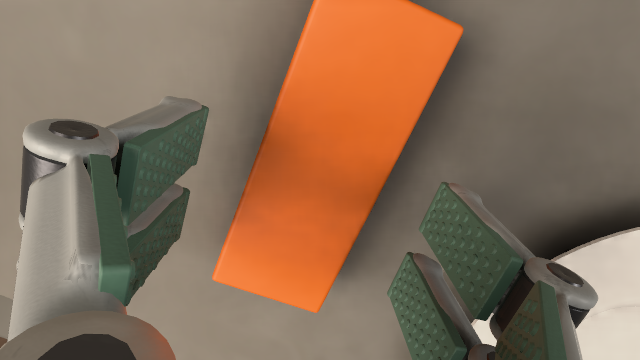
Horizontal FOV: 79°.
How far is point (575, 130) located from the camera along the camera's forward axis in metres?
0.169

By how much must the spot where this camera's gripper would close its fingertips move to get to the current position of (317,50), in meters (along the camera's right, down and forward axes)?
(0.003, -0.058, 0.001)

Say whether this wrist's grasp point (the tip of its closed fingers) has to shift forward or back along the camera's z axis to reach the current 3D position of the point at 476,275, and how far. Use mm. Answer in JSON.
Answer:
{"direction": "back", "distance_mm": 26}

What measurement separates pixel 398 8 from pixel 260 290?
0.123 meters

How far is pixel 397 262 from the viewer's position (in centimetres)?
19.4

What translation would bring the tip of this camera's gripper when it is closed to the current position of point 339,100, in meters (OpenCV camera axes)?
(0.011, -0.042, 0.008)

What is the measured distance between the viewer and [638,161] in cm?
17.5

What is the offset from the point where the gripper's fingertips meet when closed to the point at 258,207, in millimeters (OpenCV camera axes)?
(-20, -3, 24)

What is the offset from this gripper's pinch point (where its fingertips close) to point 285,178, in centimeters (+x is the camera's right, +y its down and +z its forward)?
(-0.9, -1.5, 1.9)

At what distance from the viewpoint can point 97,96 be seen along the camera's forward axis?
16.0 cm

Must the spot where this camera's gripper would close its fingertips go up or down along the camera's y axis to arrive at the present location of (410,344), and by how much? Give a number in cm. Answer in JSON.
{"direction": "down", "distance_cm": 3.9}

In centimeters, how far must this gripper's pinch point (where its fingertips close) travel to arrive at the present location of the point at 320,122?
3.7

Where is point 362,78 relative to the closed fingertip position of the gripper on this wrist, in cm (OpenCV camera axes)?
(1.9, -4.9, 0.5)

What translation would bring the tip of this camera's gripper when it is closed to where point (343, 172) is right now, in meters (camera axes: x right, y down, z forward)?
(0.013, -0.017, 0.019)

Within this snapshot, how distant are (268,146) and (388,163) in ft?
0.149

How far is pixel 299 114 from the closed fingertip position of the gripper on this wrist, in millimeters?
39

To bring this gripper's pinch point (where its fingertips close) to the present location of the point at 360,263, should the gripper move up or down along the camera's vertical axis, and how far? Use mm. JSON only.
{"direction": "down", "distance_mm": 28}

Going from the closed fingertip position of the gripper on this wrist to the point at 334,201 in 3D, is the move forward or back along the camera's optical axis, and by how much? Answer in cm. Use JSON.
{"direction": "forward", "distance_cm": 2.3}

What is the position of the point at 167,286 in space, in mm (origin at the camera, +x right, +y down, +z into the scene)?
(-78, 54, 198)

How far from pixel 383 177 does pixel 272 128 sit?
4.6 centimetres
